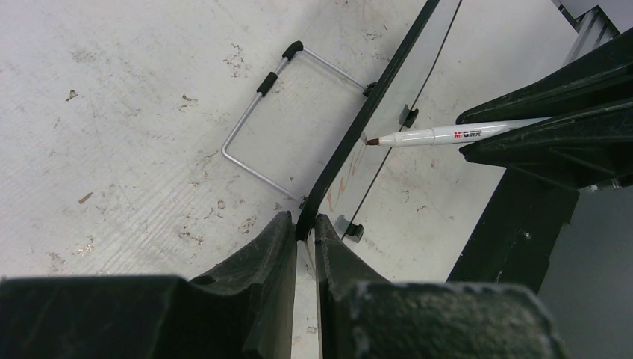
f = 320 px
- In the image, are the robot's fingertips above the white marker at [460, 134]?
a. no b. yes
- a.
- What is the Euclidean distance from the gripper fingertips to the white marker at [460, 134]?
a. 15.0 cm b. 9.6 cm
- b.
